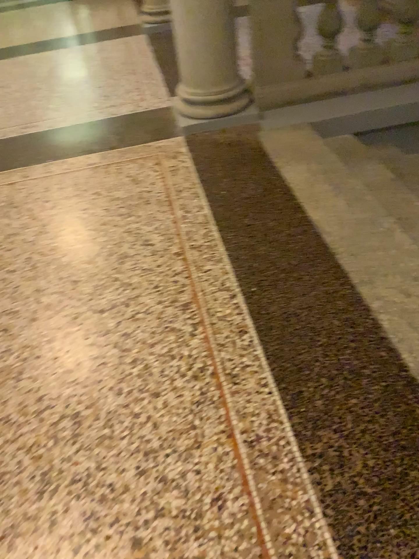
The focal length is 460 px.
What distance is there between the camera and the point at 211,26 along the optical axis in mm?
2828

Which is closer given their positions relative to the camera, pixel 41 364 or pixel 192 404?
pixel 192 404

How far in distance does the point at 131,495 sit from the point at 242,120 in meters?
2.55

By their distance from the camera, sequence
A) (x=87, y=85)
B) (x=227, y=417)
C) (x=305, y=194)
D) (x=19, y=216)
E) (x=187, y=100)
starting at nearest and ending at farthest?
(x=227, y=417), (x=305, y=194), (x=19, y=216), (x=187, y=100), (x=87, y=85)

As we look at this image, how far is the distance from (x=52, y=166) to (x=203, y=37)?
4.15ft

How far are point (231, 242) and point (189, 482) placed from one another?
115 centimetres

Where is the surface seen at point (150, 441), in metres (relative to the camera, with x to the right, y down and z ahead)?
(-0.19, 0.54, 1.49)

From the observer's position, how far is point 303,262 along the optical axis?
2.05m

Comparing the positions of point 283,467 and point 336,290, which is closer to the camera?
point 283,467

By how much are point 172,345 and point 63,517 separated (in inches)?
26.8

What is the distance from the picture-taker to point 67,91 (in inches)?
164

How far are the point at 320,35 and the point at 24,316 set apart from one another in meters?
2.73

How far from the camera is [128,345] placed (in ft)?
5.94

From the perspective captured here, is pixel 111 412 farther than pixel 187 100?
No

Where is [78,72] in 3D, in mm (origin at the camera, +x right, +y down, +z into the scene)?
(-1291, -2001, 4594)

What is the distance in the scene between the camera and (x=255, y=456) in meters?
1.41

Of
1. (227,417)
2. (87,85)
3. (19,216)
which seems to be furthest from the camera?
(87,85)

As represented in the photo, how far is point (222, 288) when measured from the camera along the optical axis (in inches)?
78.1

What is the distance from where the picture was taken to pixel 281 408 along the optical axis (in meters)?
1.52

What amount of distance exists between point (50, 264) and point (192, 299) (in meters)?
0.78

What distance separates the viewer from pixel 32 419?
1604mm

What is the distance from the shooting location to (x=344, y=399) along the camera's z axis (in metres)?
1.52

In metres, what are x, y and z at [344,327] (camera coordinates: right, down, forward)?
(0.51, 0.20, 1.75)
